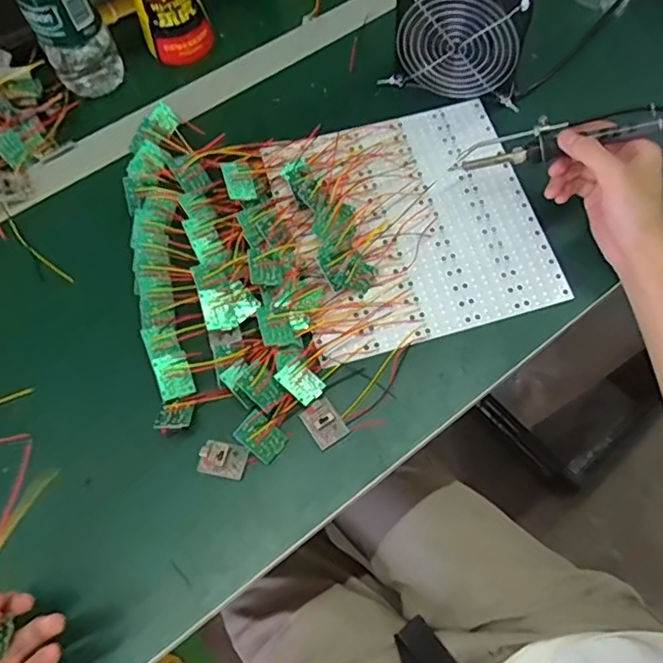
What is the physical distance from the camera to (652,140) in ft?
1.548

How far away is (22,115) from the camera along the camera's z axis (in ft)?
1.972

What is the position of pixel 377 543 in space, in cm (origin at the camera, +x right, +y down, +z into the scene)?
(4.7, 21.7, 58.7)

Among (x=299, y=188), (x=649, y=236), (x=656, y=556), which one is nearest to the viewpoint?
(x=649, y=236)

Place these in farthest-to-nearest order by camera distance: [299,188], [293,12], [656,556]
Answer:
[656,556], [293,12], [299,188]

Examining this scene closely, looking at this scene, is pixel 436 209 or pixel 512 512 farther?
pixel 512 512

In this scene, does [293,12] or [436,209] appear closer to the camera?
[436,209]

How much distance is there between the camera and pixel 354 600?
0.548m

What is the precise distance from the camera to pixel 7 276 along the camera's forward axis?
541 mm

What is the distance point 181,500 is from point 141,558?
48 millimetres

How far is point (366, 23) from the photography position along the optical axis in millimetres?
649

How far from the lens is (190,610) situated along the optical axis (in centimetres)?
42.1

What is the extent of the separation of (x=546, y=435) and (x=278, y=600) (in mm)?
836

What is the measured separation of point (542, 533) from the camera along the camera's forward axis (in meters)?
1.131

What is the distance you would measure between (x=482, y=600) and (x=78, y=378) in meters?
0.395

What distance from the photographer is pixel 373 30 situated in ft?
2.141

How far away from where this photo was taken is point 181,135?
579mm

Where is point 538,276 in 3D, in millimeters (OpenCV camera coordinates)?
(186, -49, 508)

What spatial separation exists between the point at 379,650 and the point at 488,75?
538 mm

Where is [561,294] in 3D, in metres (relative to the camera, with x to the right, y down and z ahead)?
(0.204, -0.033, 0.500)

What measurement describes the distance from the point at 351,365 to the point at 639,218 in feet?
0.868

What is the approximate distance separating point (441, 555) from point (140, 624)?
25.8 centimetres

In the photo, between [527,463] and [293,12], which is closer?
[293,12]
